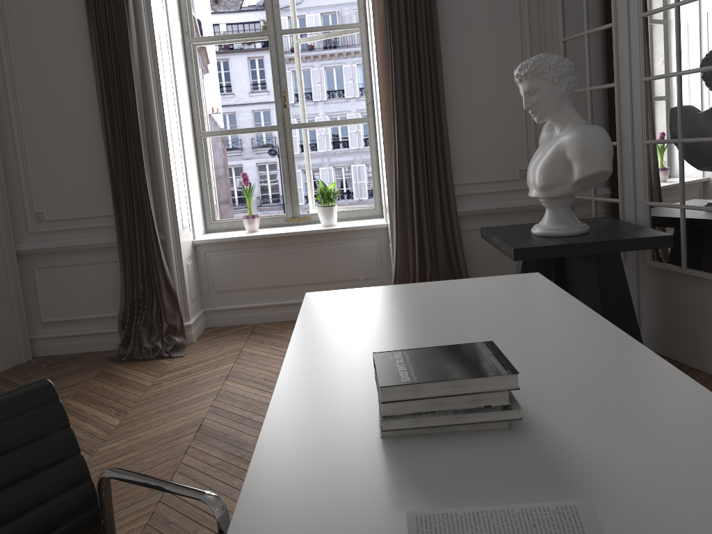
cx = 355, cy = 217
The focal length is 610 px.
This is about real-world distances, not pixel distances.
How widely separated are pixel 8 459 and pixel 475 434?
0.80 m

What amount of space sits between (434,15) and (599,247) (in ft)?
6.56

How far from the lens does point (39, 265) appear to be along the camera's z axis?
4328 mm

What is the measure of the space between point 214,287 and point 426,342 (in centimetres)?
332

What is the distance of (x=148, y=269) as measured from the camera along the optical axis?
166 inches

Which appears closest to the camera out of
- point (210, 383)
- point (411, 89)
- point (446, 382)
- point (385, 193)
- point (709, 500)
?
point (709, 500)

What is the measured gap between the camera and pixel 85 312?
14.4ft

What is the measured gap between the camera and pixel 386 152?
13.6ft

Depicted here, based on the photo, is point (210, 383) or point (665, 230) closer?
point (665, 230)

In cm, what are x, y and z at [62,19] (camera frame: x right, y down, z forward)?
(-198, -133, 415)

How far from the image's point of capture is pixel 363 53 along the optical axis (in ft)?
15.8

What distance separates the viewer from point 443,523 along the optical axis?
2.40ft

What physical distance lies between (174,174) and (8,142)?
1.14 m

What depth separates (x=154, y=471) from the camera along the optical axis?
260 centimetres

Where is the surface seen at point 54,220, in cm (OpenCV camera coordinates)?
(-211, 3, 431)

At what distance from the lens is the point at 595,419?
114 cm

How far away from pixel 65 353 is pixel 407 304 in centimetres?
330

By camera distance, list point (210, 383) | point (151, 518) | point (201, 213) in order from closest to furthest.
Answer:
point (151, 518), point (210, 383), point (201, 213)

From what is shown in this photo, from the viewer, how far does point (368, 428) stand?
119 cm

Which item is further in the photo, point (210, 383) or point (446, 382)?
point (210, 383)

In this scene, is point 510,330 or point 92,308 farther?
point 92,308

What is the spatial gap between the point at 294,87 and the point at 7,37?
3893 mm

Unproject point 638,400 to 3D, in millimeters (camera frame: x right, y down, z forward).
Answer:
(556, 360, 1208)
